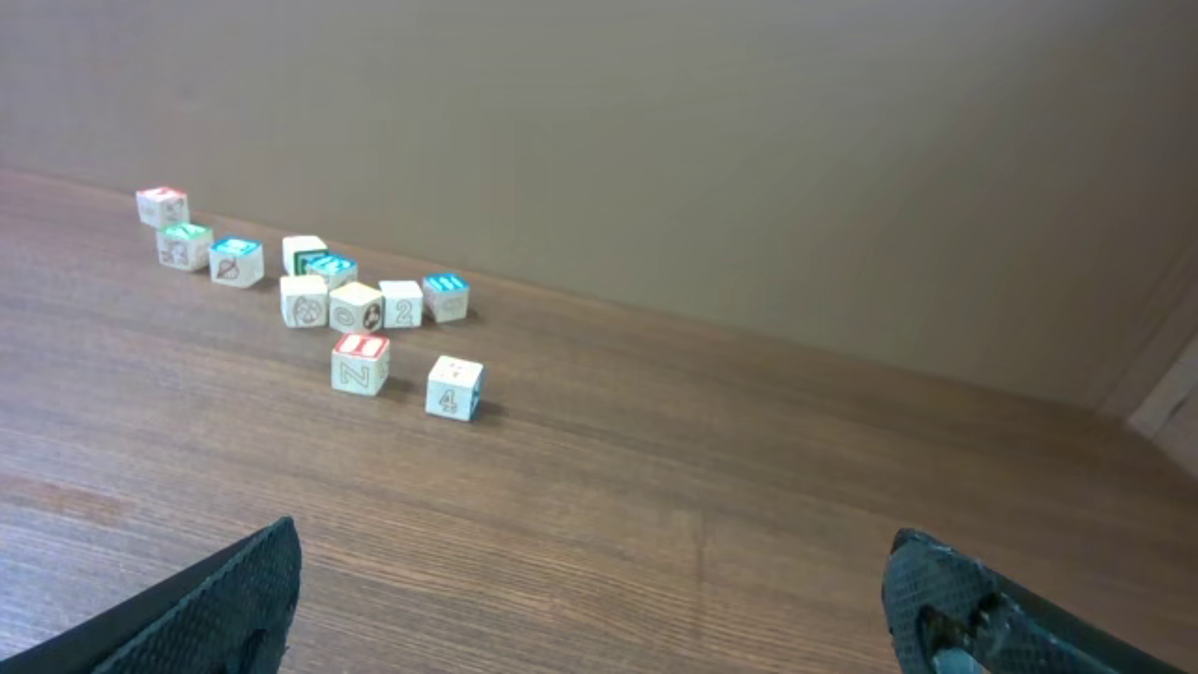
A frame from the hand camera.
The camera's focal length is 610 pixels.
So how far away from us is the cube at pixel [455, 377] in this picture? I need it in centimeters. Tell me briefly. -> Roughly 39.8 cm from the viewpoint.
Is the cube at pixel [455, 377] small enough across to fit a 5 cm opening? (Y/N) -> Y
